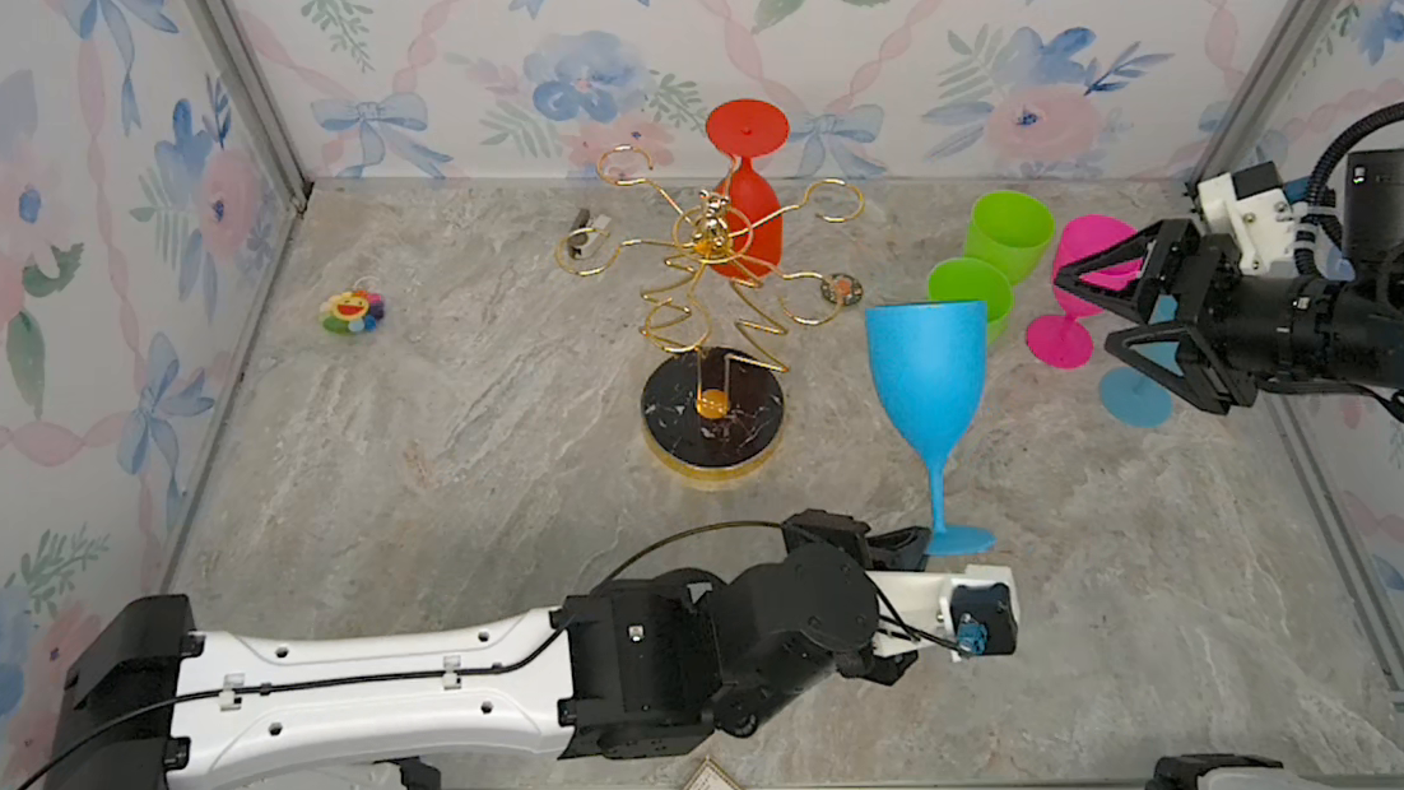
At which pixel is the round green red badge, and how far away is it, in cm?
(845, 292), 112.2 cm
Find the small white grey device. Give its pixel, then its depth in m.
(586, 224), 1.167 m
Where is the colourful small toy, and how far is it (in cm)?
(356, 311), 108.5 cm
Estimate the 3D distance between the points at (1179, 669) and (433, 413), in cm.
76.6
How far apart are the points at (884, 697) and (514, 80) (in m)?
0.784
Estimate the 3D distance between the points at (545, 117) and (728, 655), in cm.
84.3
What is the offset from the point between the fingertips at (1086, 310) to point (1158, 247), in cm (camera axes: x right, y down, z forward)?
0.8, -3.9, -8.5
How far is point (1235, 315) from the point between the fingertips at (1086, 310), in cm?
11.1
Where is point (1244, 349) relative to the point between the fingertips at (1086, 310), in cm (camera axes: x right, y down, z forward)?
4.9, 2.0, -10.3
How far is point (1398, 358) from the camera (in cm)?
44.8
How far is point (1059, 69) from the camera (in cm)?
113.6
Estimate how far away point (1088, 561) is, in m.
0.922
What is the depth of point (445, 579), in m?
0.913
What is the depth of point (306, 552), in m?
0.923
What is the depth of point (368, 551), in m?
0.924
